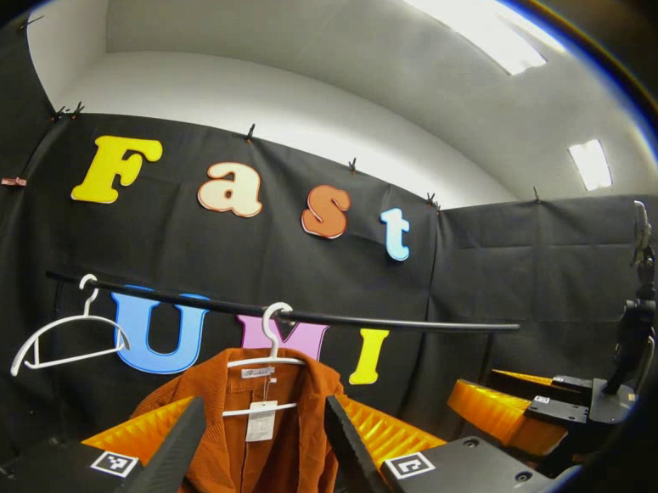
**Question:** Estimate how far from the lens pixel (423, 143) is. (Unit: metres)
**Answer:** Roughly 2.054 metres from the viewpoint.

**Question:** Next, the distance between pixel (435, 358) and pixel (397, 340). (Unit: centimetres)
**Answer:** It's about 23.6 centimetres.

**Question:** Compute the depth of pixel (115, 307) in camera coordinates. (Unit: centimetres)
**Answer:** Approximately 61.1 centimetres.

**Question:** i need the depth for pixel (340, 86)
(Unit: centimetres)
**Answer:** Roughly 196.7 centimetres from the viewpoint.

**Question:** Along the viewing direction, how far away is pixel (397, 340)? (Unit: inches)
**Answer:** 42.9 inches from the camera.

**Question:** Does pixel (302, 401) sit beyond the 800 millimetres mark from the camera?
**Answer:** no

